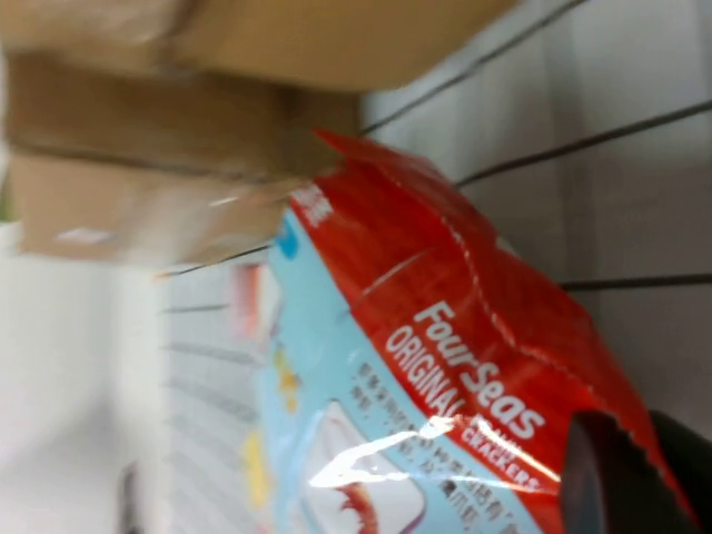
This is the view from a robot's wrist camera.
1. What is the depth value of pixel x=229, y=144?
28.0 centimetres
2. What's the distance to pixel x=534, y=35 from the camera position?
20.6 centimetres
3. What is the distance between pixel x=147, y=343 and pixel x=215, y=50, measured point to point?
58.3 centimetres
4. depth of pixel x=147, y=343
75.4 centimetres
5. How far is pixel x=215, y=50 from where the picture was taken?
22.0 centimetres
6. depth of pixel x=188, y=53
22.1 centimetres
